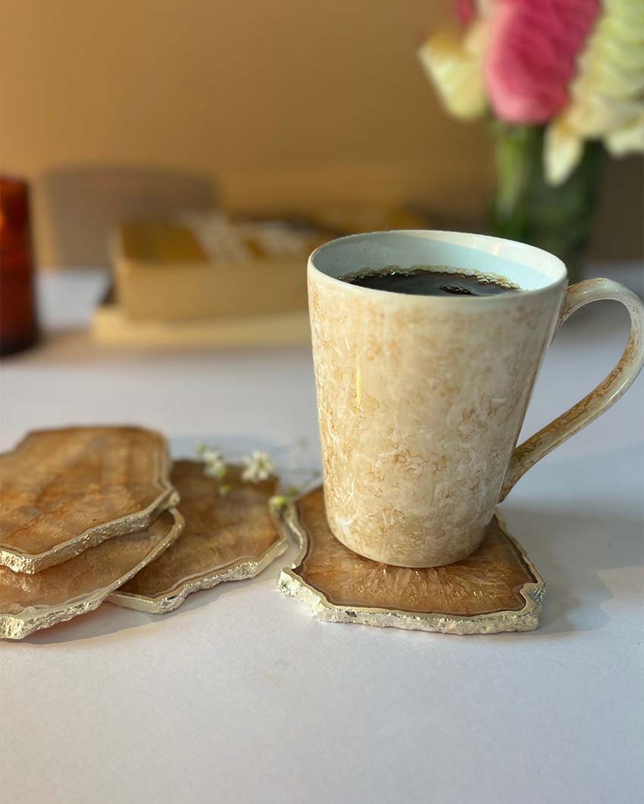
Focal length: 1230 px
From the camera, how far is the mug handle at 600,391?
~45.5 cm
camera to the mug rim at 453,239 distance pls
~46.8 cm
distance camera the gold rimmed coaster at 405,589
~44.1 cm
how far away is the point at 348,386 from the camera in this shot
~42.9 cm
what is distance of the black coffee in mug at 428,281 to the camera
~45.4 cm
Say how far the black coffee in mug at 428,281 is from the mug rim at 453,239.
~2.5 cm
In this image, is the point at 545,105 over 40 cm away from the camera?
Yep
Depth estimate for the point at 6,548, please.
~43.5 cm
